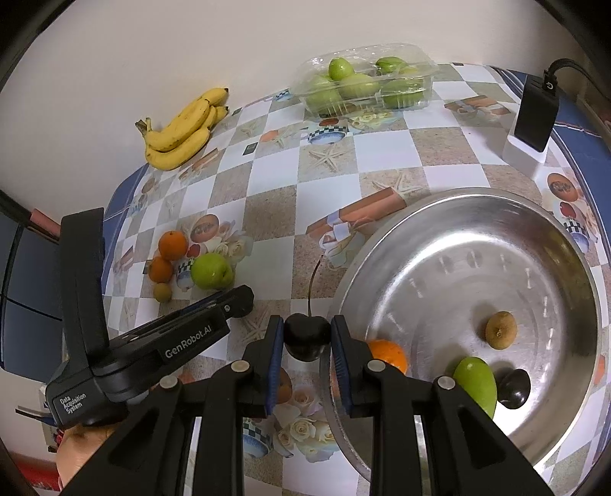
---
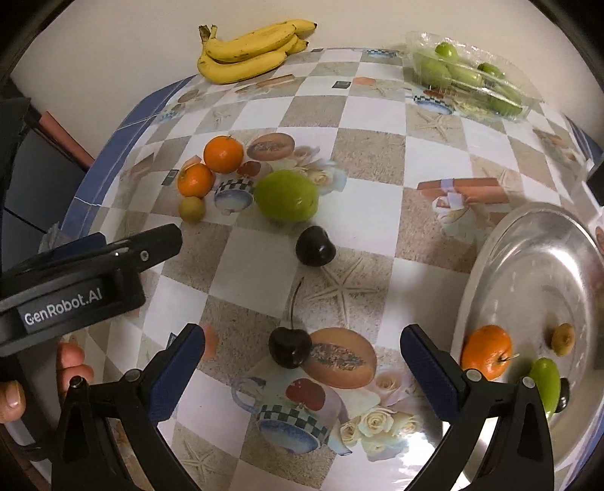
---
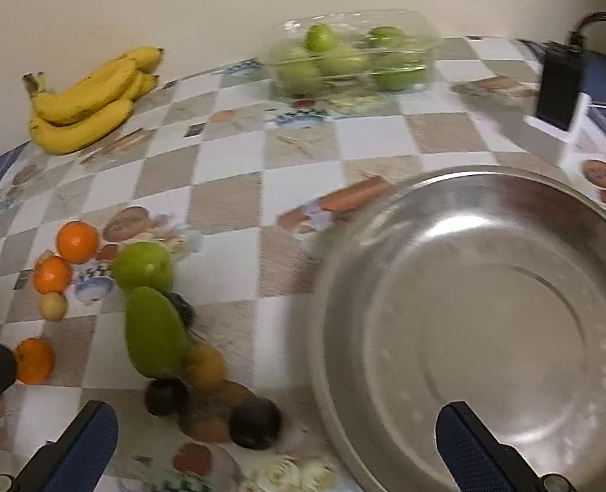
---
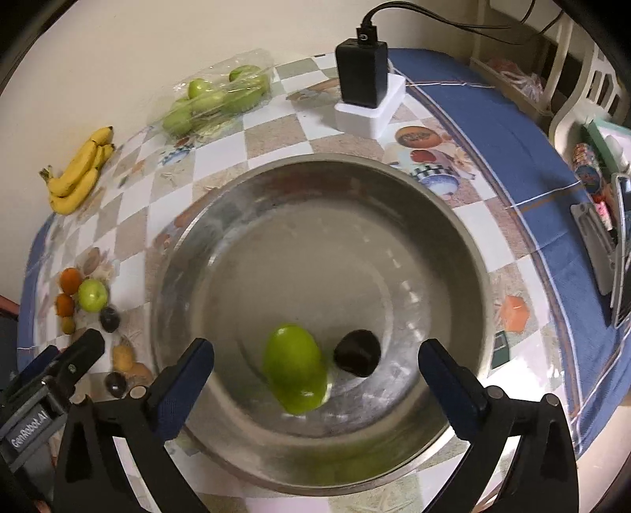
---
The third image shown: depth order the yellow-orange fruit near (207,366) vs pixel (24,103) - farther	Pixel (24,103)
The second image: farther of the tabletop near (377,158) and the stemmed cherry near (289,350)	The tabletop
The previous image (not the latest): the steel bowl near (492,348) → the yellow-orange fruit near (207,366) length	7 in
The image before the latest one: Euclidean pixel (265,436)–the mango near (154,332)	3 in
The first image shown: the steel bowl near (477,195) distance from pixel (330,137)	7 in
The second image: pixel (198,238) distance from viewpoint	8 in
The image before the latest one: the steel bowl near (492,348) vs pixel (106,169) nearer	The steel bowl near (492,348)
